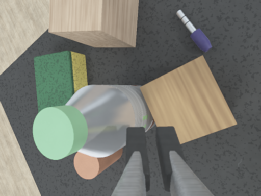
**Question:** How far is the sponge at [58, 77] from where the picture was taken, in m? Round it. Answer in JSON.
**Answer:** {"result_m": 0.24}

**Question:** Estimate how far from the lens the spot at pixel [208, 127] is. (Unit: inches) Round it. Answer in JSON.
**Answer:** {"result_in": 6}

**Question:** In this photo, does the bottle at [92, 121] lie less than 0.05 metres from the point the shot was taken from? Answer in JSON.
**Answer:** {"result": false}

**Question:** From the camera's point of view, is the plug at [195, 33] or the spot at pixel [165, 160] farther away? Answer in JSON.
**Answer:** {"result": "plug at [195, 33]"}

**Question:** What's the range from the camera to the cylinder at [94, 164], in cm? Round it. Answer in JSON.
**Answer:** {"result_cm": 21}

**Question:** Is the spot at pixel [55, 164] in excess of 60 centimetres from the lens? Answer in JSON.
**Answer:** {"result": false}

